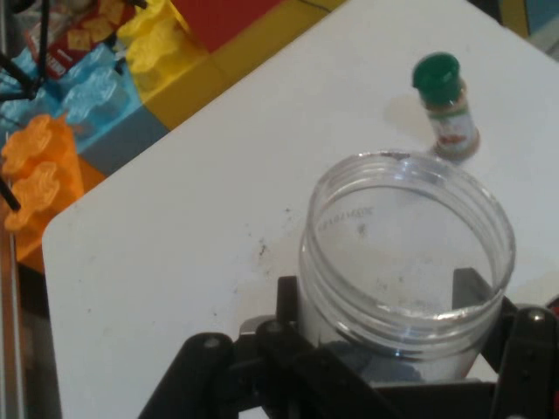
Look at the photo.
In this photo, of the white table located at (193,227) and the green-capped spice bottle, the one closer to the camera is the green-capped spice bottle.
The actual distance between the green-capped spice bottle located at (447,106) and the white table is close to 29.9 cm.
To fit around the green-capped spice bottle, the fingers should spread 3.1 cm.
